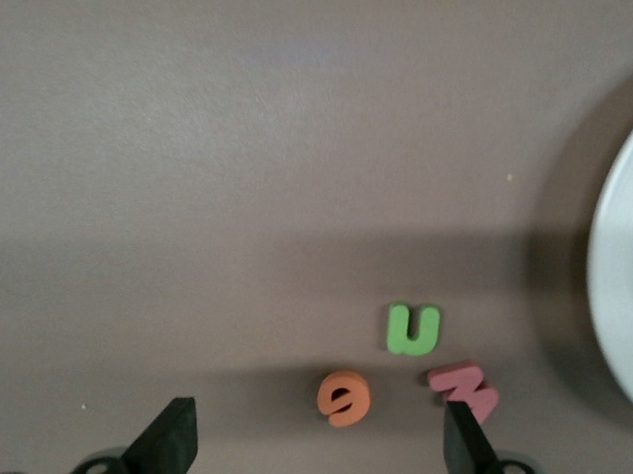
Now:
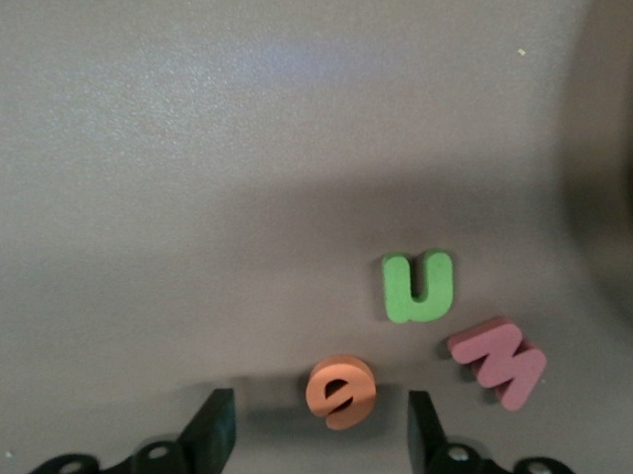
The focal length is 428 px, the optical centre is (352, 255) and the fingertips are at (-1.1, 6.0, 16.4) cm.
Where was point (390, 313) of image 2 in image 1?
[389, 345]
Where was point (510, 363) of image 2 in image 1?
[471, 396]
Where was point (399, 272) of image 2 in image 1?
[401, 317]
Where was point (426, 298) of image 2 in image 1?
[417, 338]
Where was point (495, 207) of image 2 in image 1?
[477, 279]
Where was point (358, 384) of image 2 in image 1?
[357, 394]
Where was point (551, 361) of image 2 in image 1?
[502, 398]
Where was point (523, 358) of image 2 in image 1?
[481, 394]
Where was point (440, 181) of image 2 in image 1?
[440, 255]
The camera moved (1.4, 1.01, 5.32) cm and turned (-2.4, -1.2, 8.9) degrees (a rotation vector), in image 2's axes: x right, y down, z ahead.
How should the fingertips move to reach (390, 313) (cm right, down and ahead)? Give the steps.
Same point in image 1: (389, 345)
Lens distortion: small, but the point shifts too little to triangulate reliably
Depth by eye ≈ 14.8 cm
Right of the camera = (x − centre x) × depth / focal length = (390 − 352) × 14.8 / 428 = 1.3 cm
Down from the camera = (y − centre y) × depth / focal length = (313 − 255) × 14.8 / 428 = 2.0 cm
From the fingertips = (right, down, depth) − fingertips = (1.3, 2.0, 14.8) − (-1.1, 6.0, 16.4) = (2.4, -4.0, -1.6) cm
Between the fingers? no
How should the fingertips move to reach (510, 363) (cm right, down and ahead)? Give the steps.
Same point in image 1: (471, 396)
Lens distortion: small
Corrected for the turn = (471, 396) rotated by (2.4, 1.2, -8.9) degrees = (498, 357)
Parallax in x = 498 − 510 = -12 px
Pixels from centre = 498 − 352 = 146 px
Depth = (focal length × move right − pixels from centre × move ahead) / parallax = (428 × 1.4 − 146 × 5.32) / (-12) = (599.2 − 776.72) / (-12) = -177.52 / (-12) = 14.8 cm
Right of the camera = (x − centre x) × depth / focal length = (510 − 352) × 14.8 / 428 = 5.5 cm
Down from the camera = (y − centre y) × depth / focal length = (363 − 255) × 14.8 / 428 = 3.7 cm
From the fingertips = (right, down, depth) − fingertips = (5.5, 3.7, 14.8) − (-1.1, 6.0, 16.4) = (6.6, -2.3, -1.6) cm
Between the fingers? no
